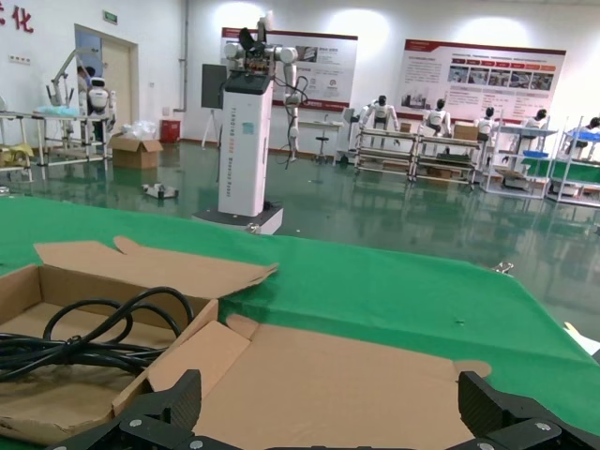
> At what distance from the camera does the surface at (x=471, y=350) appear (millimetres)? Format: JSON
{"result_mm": 471}
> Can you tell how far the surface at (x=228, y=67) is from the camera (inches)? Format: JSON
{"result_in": 103.4}
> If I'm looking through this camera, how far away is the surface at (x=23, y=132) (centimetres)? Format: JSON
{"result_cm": 406.9}
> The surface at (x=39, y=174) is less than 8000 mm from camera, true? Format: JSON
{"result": true}
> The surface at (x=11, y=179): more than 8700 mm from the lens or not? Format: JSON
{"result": false}
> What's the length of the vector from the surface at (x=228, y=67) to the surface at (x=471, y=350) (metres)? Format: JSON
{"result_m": 2.628}
